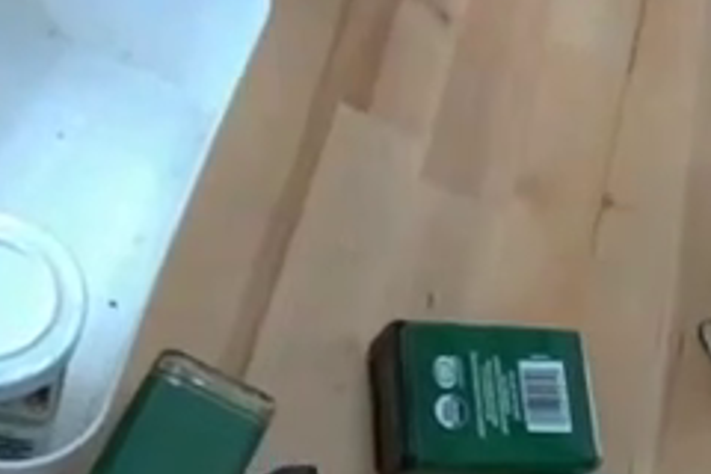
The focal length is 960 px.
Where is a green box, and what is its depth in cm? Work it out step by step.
Pixel: (481, 386)
Opposite edges: (374, 401), (591, 401)
Apparent span = 591 - 374 = 217 px
Real span: about 8.5 cm
Depth = focal length * real span / apparent span = 960 * 8.5 / 217 = 37.6 cm
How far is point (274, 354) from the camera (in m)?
0.366
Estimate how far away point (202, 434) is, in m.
0.301
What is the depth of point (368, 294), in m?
0.392
